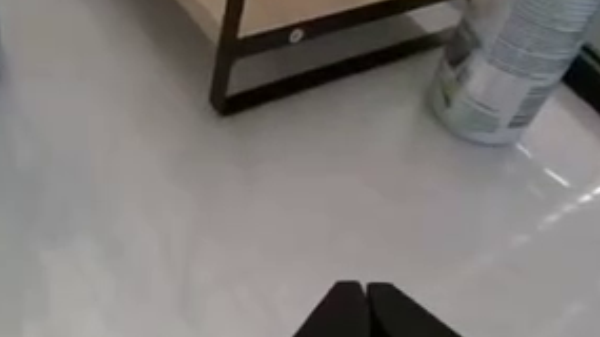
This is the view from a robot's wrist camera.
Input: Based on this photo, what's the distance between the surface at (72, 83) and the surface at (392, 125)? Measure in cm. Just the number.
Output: 16.3
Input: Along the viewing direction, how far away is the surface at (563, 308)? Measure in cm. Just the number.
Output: 30.5
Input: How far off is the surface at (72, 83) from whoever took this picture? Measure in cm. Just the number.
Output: 33.2
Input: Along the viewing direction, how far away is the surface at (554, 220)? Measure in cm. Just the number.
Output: 34.2
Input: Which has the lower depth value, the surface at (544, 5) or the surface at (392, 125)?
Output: surface at (544, 5)
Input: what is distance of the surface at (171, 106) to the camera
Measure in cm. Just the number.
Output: 33.7
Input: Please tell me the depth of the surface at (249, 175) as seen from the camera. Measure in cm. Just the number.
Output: 31.7
